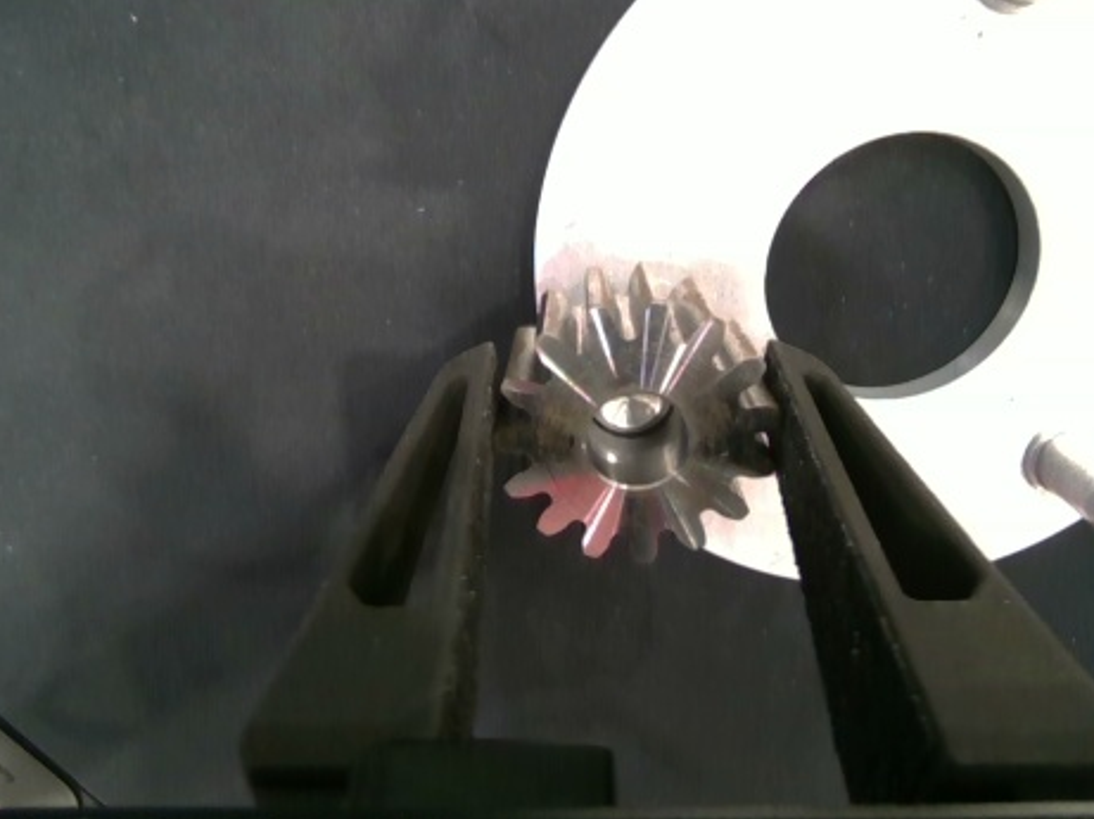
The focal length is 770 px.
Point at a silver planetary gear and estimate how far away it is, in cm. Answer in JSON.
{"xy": [632, 378], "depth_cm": 10.8}
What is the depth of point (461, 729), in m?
0.076
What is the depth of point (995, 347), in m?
0.148
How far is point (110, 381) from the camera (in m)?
0.167
